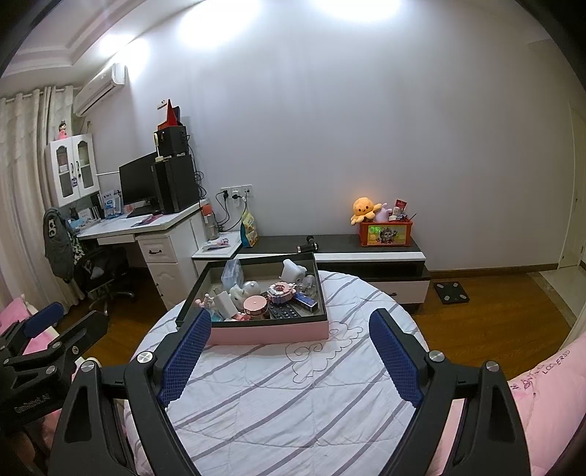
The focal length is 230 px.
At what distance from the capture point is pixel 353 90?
44.42 inches

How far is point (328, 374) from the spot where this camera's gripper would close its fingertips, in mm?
243

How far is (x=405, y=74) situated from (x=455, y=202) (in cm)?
97.3

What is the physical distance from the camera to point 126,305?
1626 millimetres

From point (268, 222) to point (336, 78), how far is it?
112.6 centimetres

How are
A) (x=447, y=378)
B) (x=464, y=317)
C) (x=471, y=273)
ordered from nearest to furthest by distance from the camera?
(x=447, y=378) → (x=464, y=317) → (x=471, y=273)

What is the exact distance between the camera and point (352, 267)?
49.49 inches

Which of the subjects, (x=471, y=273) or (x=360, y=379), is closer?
(x=360, y=379)

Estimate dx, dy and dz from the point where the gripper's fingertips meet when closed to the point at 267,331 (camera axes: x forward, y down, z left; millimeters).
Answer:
(236, 99, 36)

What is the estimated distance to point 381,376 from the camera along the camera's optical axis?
284 mm

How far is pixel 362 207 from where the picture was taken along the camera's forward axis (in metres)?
1.29

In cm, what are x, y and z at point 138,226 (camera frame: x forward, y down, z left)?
(119.7, -15.3, 94.8)

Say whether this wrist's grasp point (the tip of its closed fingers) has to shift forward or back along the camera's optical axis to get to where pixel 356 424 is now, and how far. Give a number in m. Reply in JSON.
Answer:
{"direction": "forward", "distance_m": 0.092}

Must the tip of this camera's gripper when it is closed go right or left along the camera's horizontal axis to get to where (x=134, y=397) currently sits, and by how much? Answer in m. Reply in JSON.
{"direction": "left", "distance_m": 0.051}

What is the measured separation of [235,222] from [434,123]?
1.62 metres

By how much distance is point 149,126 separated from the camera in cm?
141.4

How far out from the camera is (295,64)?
3.614 ft

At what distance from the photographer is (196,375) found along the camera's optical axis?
0.32 meters

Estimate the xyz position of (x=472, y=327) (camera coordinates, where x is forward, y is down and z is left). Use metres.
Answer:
(1.024, 0.492, -1.175)

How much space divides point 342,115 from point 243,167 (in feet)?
2.48

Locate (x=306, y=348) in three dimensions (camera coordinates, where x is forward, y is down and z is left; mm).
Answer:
(364, 169, -31)

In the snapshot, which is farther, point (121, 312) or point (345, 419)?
point (121, 312)

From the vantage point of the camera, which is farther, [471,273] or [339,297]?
[471,273]

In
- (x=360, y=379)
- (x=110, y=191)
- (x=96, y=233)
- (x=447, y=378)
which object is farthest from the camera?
(x=110, y=191)

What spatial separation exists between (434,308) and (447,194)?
2.630 ft

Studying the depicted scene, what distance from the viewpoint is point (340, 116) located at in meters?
1.22

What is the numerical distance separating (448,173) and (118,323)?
278.4 centimetres
